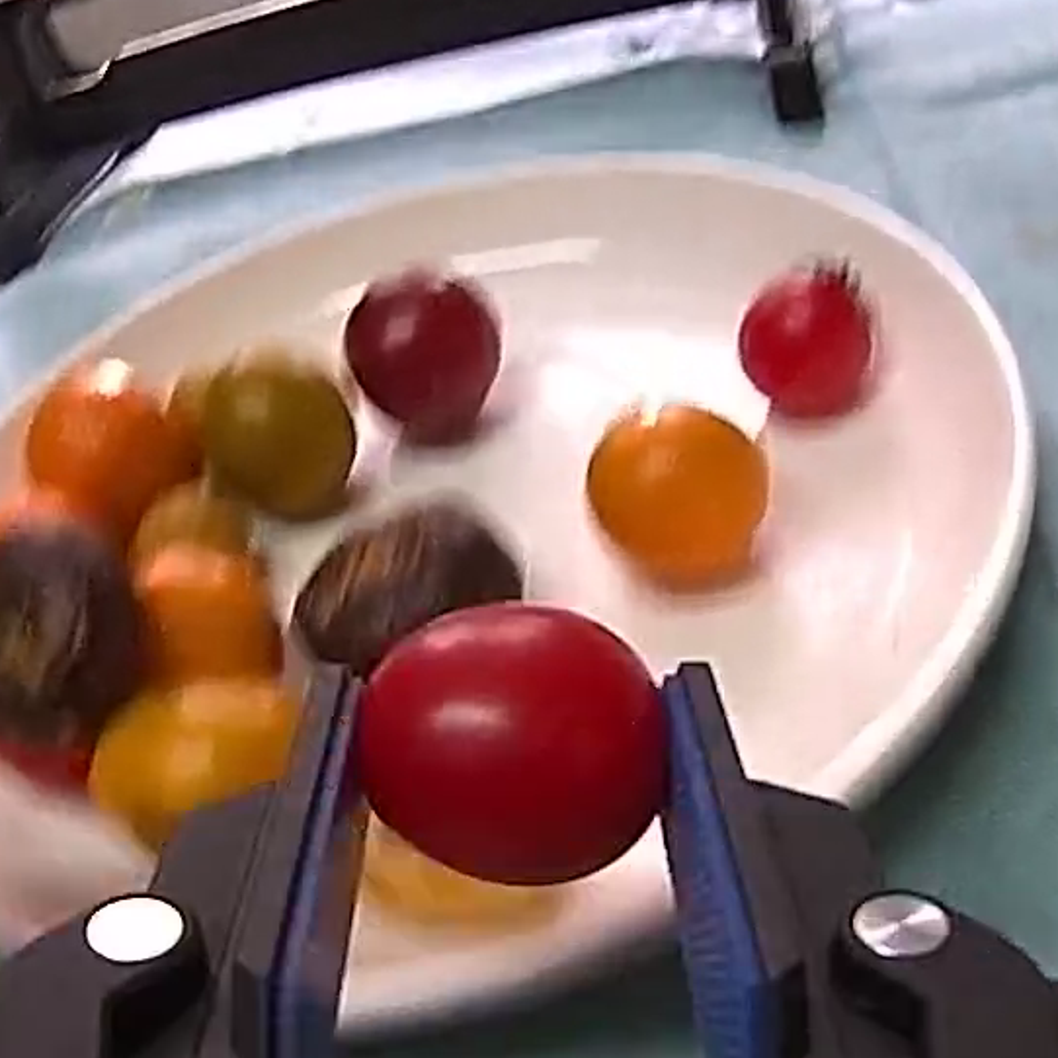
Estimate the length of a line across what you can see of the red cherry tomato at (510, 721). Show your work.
Actual size: about 2.8 cm
Endpoints: (510, 602), (510, 887)
Size in the image = 887 - 602 = 285 px
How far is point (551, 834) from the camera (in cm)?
10.6
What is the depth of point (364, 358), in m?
0.283
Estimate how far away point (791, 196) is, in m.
0.295
